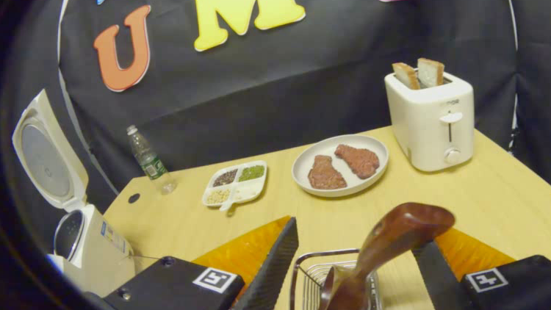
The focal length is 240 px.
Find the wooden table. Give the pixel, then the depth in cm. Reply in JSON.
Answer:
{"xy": [525, 205], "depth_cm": 18.8}

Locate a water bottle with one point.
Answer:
[148,157]

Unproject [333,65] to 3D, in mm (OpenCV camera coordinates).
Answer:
(150, -283, 598)

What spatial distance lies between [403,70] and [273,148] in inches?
18.90

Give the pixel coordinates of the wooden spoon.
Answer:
(386, 245)

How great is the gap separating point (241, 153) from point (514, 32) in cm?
110.4

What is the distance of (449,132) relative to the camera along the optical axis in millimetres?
288

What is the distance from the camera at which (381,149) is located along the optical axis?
0.44m

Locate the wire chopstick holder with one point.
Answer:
(305, 300)

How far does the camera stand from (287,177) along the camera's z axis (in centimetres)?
50.7

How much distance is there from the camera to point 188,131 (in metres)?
0.76

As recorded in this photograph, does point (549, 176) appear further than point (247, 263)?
Yes

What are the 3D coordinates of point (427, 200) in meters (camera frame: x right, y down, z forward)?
(0.225, 0.087, 0.304)

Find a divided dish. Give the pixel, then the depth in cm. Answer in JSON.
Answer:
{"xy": [236, 183], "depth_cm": 54.1}

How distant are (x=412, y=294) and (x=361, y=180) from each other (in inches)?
9.91

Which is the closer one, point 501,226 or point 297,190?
point 501,226

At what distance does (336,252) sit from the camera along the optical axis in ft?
0.64

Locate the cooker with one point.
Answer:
(92,242)

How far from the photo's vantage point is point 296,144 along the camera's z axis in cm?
72.4

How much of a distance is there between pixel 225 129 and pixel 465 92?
25.52 inches

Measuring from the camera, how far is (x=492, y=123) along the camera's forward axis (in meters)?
0.59

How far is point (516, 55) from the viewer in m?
0.43

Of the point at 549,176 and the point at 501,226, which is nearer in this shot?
the point at 501,226
